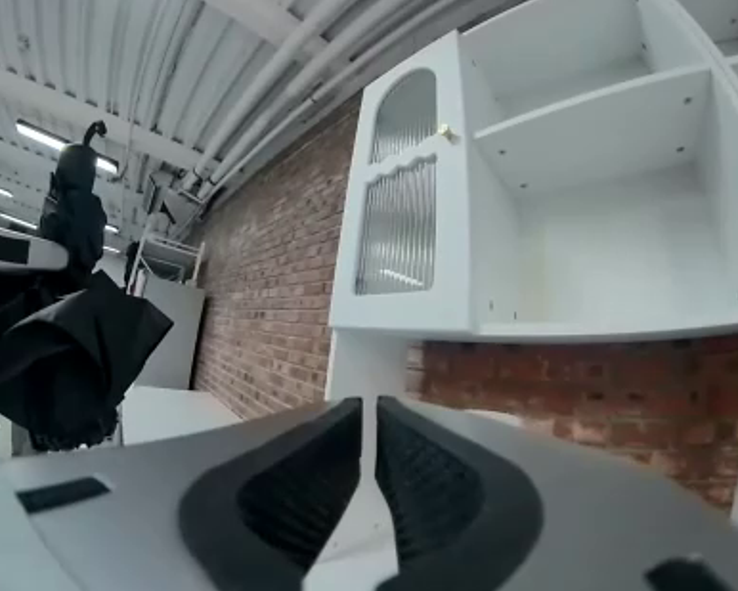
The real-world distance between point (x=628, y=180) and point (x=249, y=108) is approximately 6.3 ft.
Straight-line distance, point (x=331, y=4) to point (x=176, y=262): 10.3 ft.
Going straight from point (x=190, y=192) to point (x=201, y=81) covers 4.5 ft.
